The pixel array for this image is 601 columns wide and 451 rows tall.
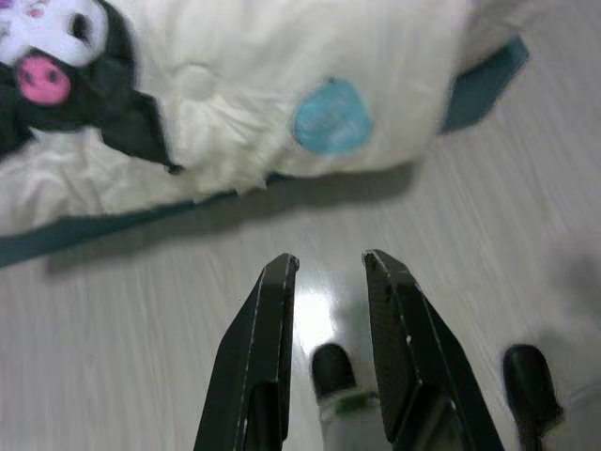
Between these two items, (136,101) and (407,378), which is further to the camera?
(136,101)

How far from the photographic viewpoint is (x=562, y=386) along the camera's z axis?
0.592m

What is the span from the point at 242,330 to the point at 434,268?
2.061ft

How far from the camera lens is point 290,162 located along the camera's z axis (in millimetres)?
397

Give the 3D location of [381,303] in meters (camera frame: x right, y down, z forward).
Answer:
(0.019, 0.020, 0.091)

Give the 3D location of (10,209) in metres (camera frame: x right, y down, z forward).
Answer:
(-0.297, -0.011, 0.385)

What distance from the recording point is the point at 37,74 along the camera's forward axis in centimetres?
30.9

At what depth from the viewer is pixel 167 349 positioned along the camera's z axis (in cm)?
63.8

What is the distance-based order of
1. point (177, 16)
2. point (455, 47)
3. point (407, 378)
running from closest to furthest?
point (407, 378), point (177, 16), point (455, 47)

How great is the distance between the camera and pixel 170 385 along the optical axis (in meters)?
0.633

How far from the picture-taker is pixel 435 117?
0.404 meters

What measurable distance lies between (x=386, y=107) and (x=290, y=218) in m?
0.352

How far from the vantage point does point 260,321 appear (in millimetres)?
77

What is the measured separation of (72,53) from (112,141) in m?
0.075

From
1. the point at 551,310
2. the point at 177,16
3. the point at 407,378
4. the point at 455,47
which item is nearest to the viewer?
the point at 407,378

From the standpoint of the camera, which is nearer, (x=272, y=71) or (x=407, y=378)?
(x=407, y=378)

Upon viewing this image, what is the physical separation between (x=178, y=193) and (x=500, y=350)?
1.804 feet

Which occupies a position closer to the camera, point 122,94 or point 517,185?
point 122,94

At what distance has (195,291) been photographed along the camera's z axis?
2.156 ft

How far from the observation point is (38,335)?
65.3 centimetres

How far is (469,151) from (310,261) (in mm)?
360

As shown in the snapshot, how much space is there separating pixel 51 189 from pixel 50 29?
14.7cm

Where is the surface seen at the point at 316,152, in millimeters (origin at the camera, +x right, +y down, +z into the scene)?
(14, -69, 386)
